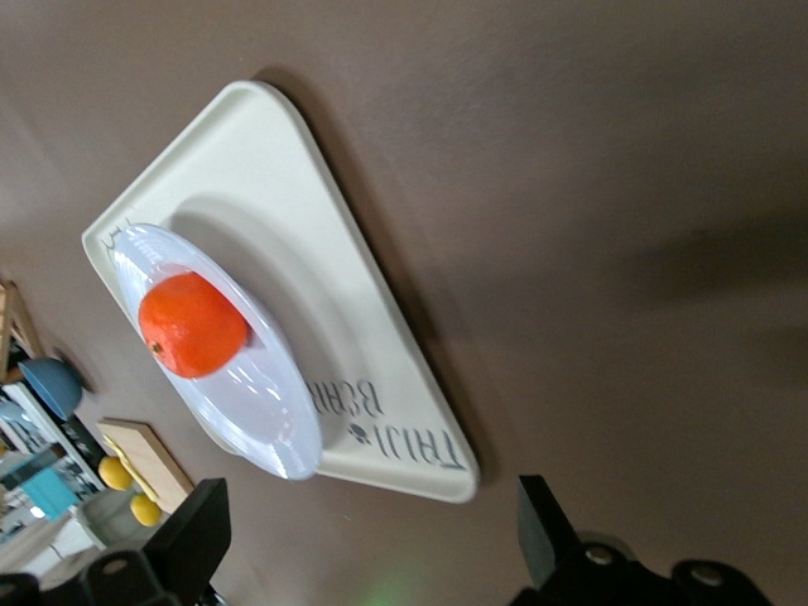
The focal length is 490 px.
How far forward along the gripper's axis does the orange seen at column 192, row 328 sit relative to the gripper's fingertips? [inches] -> 6.5 in.
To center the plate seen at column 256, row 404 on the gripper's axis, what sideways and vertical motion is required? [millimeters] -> The in-plane displacement from the gripper axis to the plate seen at column 256, row 404 amounts to 121 mm left and 61 mm down.
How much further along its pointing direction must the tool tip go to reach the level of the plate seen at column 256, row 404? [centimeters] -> 26.9 cm or so.
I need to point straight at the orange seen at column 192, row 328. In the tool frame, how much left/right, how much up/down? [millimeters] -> It's 130 mm left and 25 mm up in the gripper's frame.
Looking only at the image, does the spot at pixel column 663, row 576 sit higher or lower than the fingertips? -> The spot at pixel column 663, row 576 is lower in the image.
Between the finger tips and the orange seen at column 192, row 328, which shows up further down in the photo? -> In the photo, the finger tips appear further down.
